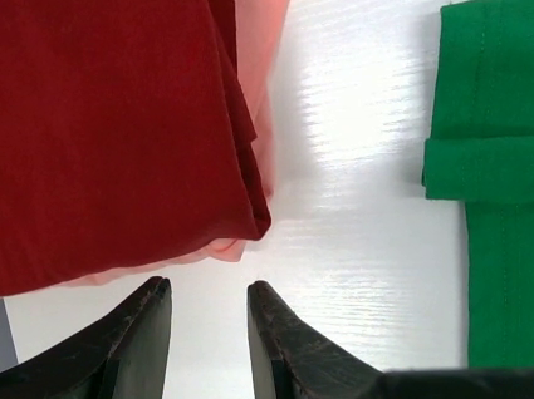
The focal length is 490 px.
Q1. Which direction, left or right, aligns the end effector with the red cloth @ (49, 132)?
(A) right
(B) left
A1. B

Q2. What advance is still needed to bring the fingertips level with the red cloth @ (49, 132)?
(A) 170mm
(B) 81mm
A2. B

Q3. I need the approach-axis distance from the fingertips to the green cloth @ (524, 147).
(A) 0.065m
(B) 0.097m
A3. A

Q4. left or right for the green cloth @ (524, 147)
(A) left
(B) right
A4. B

